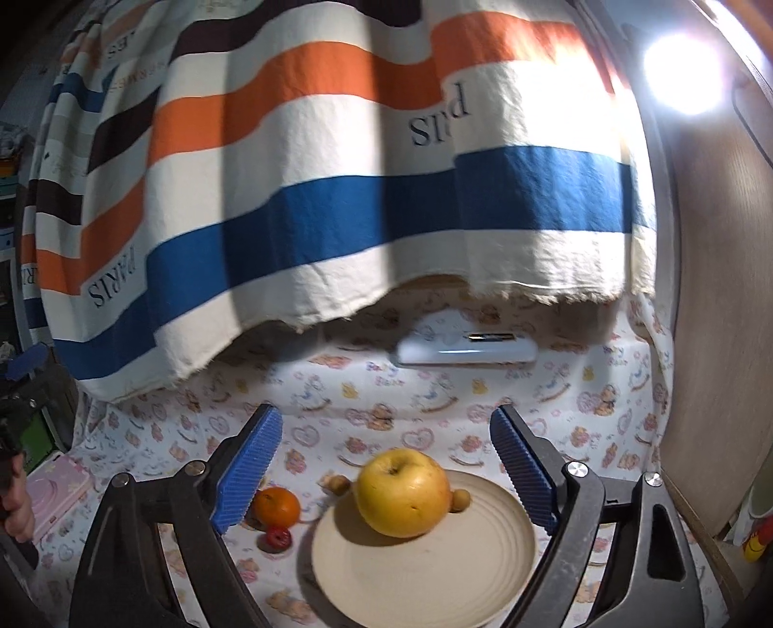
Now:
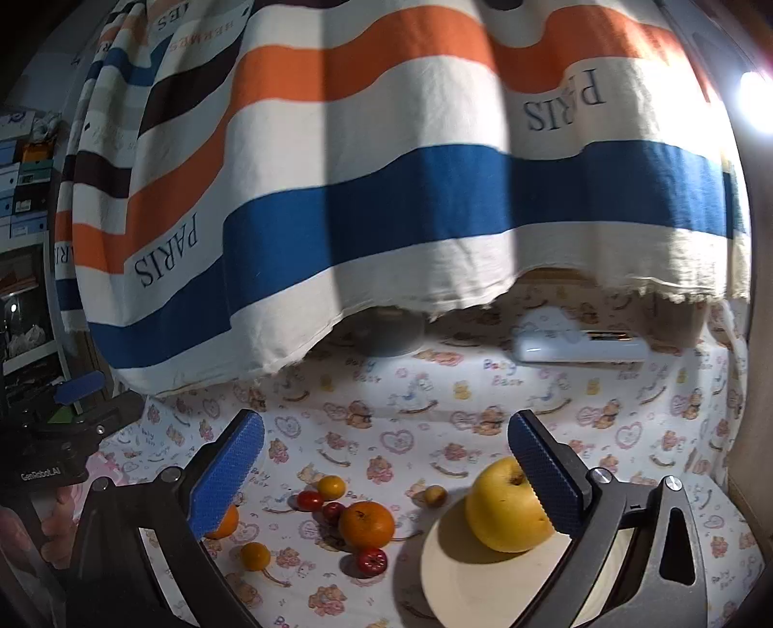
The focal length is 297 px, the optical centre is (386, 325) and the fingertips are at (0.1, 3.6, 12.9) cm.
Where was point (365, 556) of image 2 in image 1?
[272, 533]
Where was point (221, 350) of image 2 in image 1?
[157, 361]
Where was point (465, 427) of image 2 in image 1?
[359, 423]
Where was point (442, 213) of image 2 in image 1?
[299, 242]
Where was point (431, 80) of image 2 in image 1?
[297, 122]
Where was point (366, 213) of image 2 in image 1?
[253, 243]
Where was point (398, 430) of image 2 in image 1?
[304, 425]
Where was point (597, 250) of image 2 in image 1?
[467, 257]
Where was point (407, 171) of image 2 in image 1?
[274, 207]
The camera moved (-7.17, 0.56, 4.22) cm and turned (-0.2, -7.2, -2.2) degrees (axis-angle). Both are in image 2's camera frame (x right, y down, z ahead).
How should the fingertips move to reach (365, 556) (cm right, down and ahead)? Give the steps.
In image 1: (272, 533)
Lens distortion: too large to triangulate
Depth by eye ≈ 18.7 cm
Right of the camera ≈ -1.7 cm
Down from the camera ≈ 18.8 cm
Offset = (right, down, depth) - fingertips = (-1.7, 18.8, 18.7) - (0.1, 3.6, 12.9) = (-1.8, 15.2, 5.8) cm
Between the fingers? no
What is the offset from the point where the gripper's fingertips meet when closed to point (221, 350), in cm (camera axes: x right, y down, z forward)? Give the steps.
In image 1: (157, 361)
Lens distortion: too large to triangulate
Depth by eye ≈ 24.7 cm
Right of the camera ≈ -15.4 cm
Down from the camera ≈ 2.3 cm
Offset = (right, down, depth) - fingertips = (-15.4, 2.3, 24.7) - (0.1, 3.6, 12.9) = (-15.5, -1.3, 11.8) cm
Between the fingers? no
